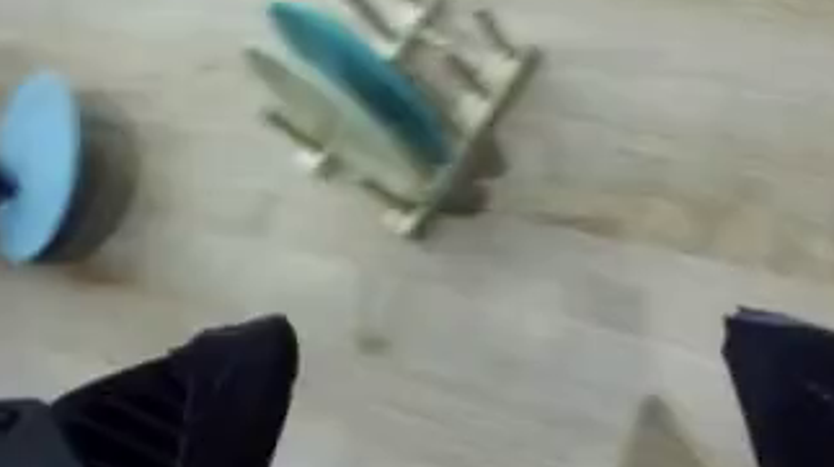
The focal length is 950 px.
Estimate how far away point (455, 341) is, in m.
0.498
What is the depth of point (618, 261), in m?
0.483
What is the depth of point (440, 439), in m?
0.489
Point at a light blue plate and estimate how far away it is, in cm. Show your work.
Location: (37, 150)
Endpoints: (34, 260), (42, 74)
Apparent span = sqrt((42 - 34)**2 + (260 - 74)**2) = 186 px
Physical span ~ 11.3 cm
Distance from the camera = focal length * physical span / apparent span = 950 * 11.3 / 186 = 57.7 cm
